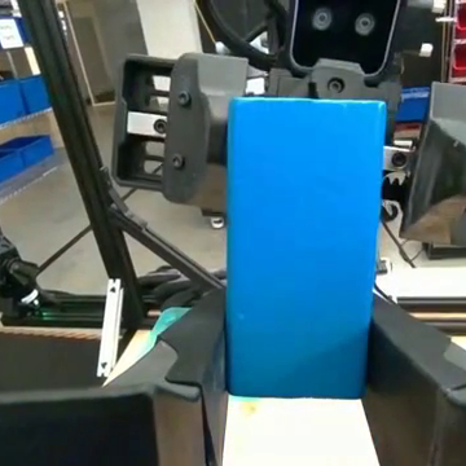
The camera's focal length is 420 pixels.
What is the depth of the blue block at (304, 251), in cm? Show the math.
Real size ~ 5.9 cm
Edge pixels: (302, 396), (307, 99)
Size in the image = sqrt((307 - 302)**2 + (396 - 99)**2) = 297 px
Depth = focal length * real size / size in the image = 420 * 5.9 / 297 = 8.3 cm
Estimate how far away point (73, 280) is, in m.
2.60
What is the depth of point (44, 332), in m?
0.78
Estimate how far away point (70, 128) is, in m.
0.57
